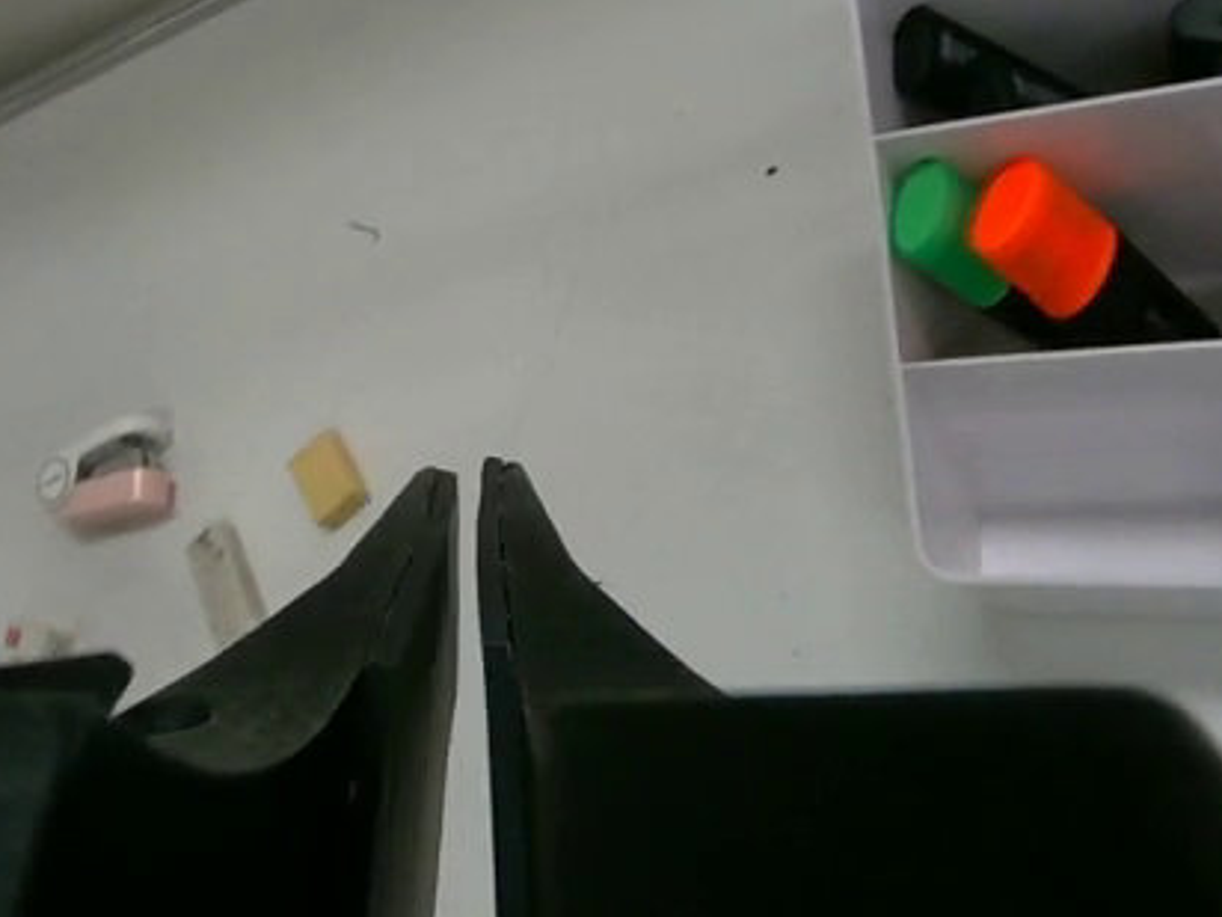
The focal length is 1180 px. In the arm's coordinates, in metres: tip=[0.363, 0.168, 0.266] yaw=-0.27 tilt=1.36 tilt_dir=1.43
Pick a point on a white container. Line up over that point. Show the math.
White container: pixel (1164, 479)
Spot straight below the gripper: (938, 712)
Error right in the picture ≈ 0.072 m
Error up in the picture ≈ 0.055 m
Picture right, in the arm's axes = (cos(yaw), sin(yaw)) = (cos(-0.27), sin(-0.27)) = (0.964, -0.267)
Picture up, in the arm's axes = (-sin(yaw), cos(yaw)) = (0.267, 0.964)
Move = error right × picture right + error up × picture up = 0.072 × (0.964, -0.267) + 0.055 × (0.267, 0.964) = (0.084, 0.034) m
Target = tip + move = (0.363, 0.168) + (0.084, 0.034) = (0.447, 0.202) m
Distance to move = √(0.084² + 0.034²) = 0.091 m
Lined up already (within 0.02 m)? 0.091 ≥ 0.02, so no
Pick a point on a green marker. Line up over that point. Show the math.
Green marker: pixel (932, 203)
Spot straight below the gripper: (938, 712)
Error right in the picture ≈ 0.041 m
Error up in the picture ≈ 0.100 m
Picture right, in the arm's axes = (cos(yaw), sin(yaw)) = (cos(-0.27), sin(-0.27)) = (0.964, -0.267)
Picture up, in the arm's axes = (-sin(yaw), cos(yaw)) = (0.267, 0.964)
Move = error right × picture right + error up × picture up = 0.041 × (0.964, -0.267) + 0.100 × (0.267, 0.964) = (0.066, 0.085) m
Target = tip + move = (0.363, 0.168) + (0.066, 0.085) = (0.429, 0.253) m
Distance to move = √(0.066² + 0.085²) = 0.108 m
Lined up already (within 0.02 m)? 0.108 ≥ 0.02, so no
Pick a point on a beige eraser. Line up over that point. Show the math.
Beige eraser: pixel (324, 470)
Spot straight below the gripper: (938, 712)
Error right in the picture ≈ -0.217 m
Error up in the picture ≈ 0.109 m
Picture right, in the arm's axes = (cos(yaw), sin(yaw)) = (cos(-0.27), sin(-0.27)) = (0.964, -0.267)
Picture up, in the arm's axes = (-sin(yaw), cos(yaw)) = (0.267, 0.964)
Move = error right × picture right + error up × picture up = -0.217 × (0.964, -0.267) + 0.109 × (0.267, 0.964) = (-0.180, 0.163) m
Target = tip + move = (0.363, 0.168) + (-0.180, 0.163) = (0.183, 0.331) m
Distance to move = √((-0.180)² + 0.163²) = 0.243 m
Lined up already (within 0.02 m)? 0.243 ≥ 0.02, so no
